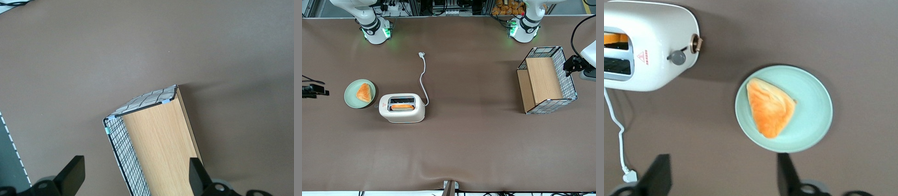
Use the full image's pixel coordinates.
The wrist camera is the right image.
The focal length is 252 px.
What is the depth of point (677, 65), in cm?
40.1
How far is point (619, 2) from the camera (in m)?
0.506
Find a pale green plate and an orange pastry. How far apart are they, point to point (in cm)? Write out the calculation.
Pale green plate: pixel (812, 114), depth ~ 52.2 cm
Orange pastry: pixel (769, 106), depth ~ 49.3 cm
Gap across the image ~ 9.6 cm
Depth gap = 52.2 - 49.3 = 2.9 cm
Distance = sqrt(gap across the image**2 + depth gap**2) = sqrt(9.6**2 + 2.9**2) = 10.0 cm
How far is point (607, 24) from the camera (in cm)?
37.8
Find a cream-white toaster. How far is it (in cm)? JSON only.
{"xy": [621, 47], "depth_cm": 40.2}
